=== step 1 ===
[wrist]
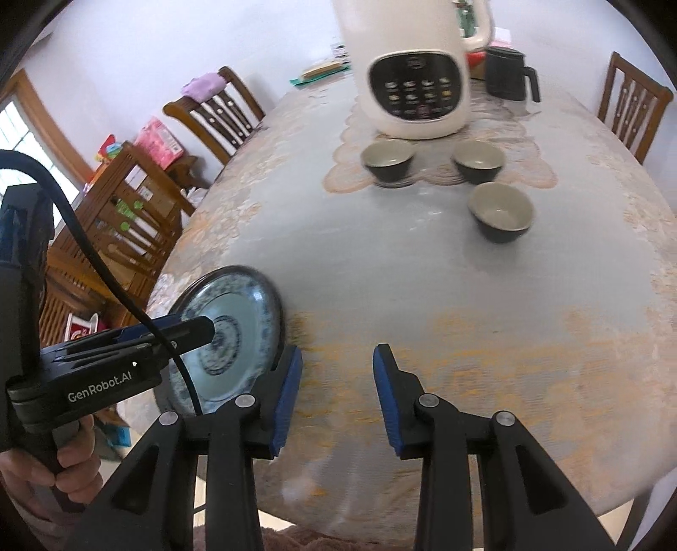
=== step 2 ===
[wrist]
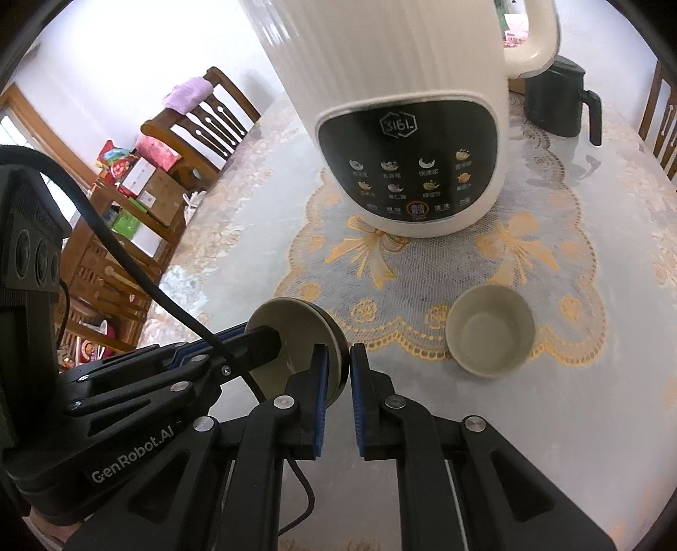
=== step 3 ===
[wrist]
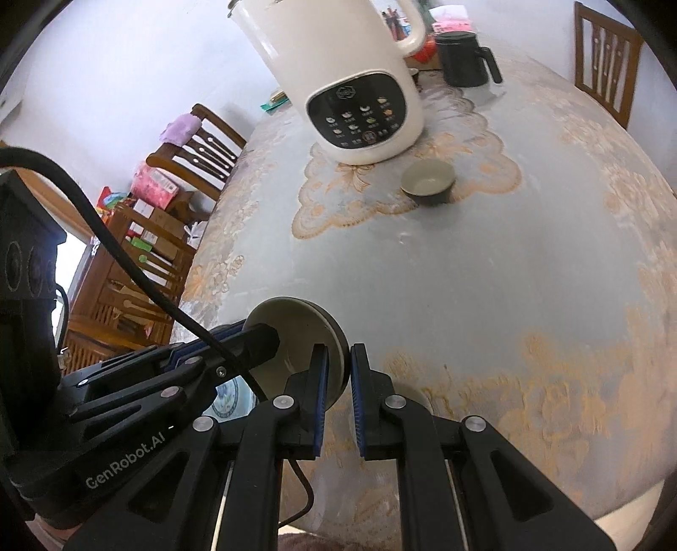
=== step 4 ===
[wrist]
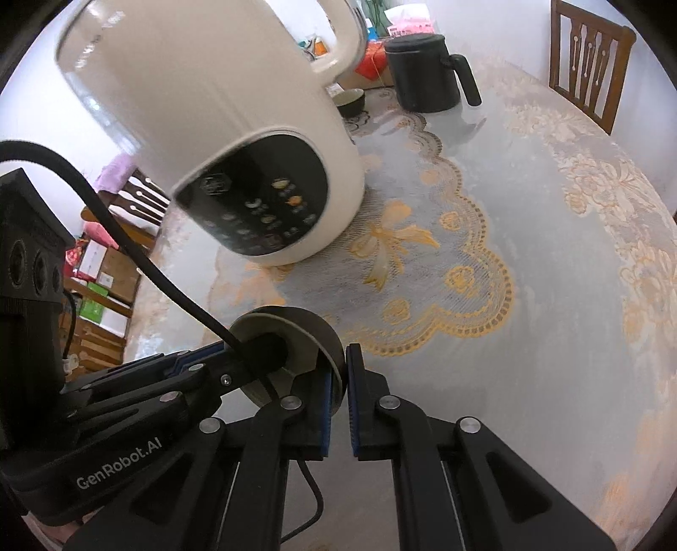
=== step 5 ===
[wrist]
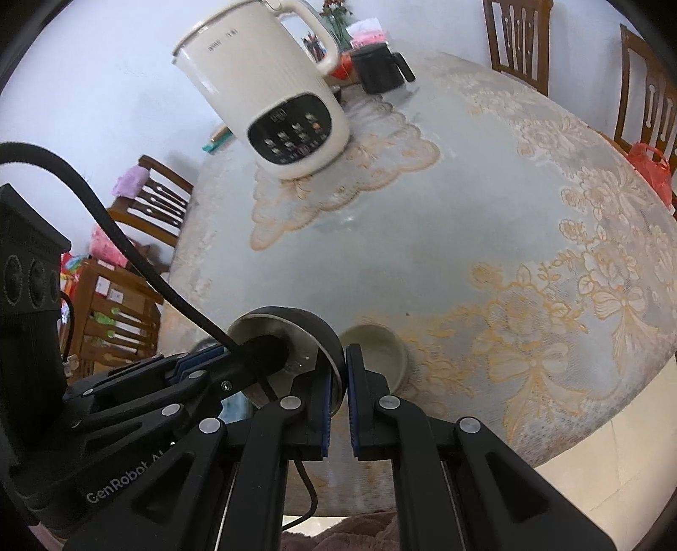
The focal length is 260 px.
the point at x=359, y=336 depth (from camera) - 23 centimetres
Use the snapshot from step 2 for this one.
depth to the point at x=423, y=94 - 9 centimetres
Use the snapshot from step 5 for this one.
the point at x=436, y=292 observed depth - 22 centimetres
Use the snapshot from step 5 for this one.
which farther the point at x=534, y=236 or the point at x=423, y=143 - the point at x=423, y=143
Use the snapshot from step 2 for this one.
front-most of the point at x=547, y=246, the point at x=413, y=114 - the point at x=413, y=114
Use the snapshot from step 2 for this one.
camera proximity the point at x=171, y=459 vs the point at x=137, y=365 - the point at x=171, y=459
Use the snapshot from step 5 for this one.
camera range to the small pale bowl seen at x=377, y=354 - 21 centimetres
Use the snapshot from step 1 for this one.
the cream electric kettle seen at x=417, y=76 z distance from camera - 21 centimetres
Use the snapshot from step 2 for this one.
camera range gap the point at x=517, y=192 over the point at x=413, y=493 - 15 centimetres
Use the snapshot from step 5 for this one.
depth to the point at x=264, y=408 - 7 centimetres
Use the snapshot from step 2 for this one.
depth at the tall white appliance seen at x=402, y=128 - 11 centimetres
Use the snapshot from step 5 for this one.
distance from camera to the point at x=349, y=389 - 9 centimetres
